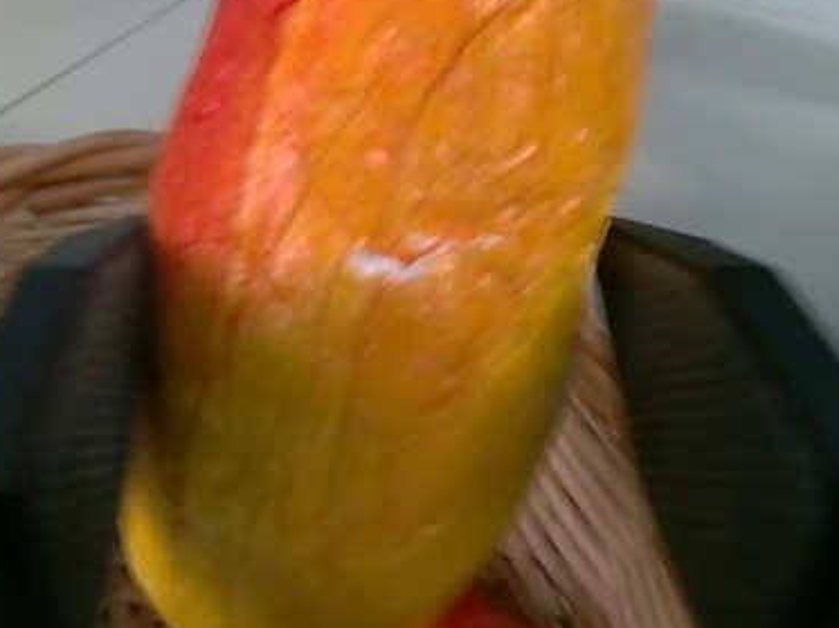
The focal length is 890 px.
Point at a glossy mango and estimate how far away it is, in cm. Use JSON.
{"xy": [392, 183], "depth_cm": 7.9}
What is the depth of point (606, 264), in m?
0.094
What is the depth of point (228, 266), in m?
0.082
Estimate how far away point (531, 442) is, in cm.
9.1
